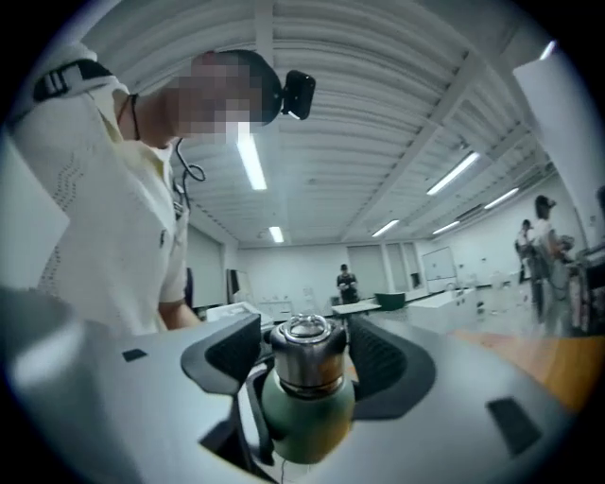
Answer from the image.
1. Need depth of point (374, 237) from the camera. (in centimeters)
About 456.9 centimeters.
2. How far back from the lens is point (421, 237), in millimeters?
4604 millimeters or so.
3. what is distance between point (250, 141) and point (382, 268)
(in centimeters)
Approximately 488.4 centimeters.
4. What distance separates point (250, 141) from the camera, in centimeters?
That's 115.7 centimeters.
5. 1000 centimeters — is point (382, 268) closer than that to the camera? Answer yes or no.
yes
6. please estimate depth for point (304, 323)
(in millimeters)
85 millimeters, roughly.
